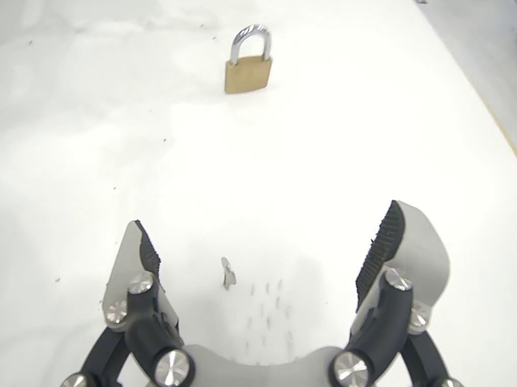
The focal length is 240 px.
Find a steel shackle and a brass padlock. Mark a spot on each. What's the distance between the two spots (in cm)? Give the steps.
Steel shackle: at (259, 30), depth ~ 19.5 cm
Brass padlock: at (246, 74), depth ~ 23.0 cm
Gap across the image ~ 2.2 cm
Depth gap = 23.0 - 19.5 = 3.5 cm
Distance = sqrt(gap across the image**2 + depth gap**2) = sqrt(2.2**2 + 3.5**2) = 4.1 cm
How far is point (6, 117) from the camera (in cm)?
19.8
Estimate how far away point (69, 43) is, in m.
0.237
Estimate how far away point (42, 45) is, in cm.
23.2
